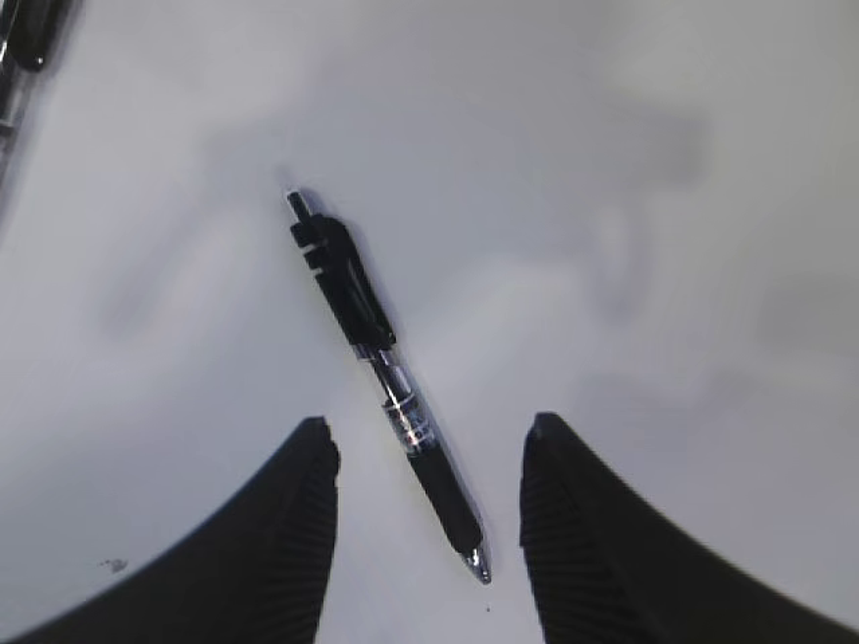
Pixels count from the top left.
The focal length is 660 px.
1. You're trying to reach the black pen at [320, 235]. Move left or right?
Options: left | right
left
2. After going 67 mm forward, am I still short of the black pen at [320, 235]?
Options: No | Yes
Yes
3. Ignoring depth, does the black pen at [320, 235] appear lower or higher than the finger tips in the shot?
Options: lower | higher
higher
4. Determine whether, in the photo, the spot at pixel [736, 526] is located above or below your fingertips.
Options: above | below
below
